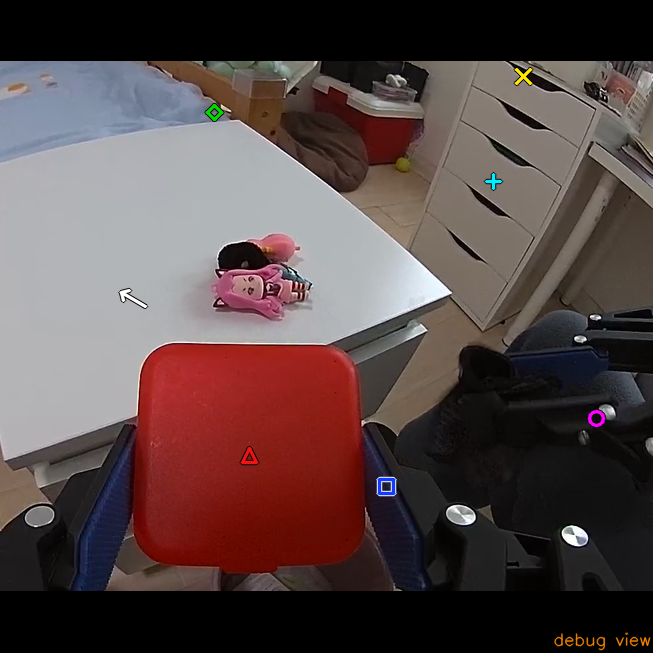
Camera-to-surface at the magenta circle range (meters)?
Roughly 0.137m from the viewpoint.

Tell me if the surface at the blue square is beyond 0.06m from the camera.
yes

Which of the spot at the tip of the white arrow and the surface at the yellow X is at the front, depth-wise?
The spot at the tip of the white arrow is the nearer one.

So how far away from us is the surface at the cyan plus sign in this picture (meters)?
0.948m or so.

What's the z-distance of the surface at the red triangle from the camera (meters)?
That's 0.101m.

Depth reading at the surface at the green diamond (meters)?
Approximately 0.582m.

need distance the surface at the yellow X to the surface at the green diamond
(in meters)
0.716m or so.

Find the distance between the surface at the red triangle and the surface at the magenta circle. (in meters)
Estimated: 0.134m.

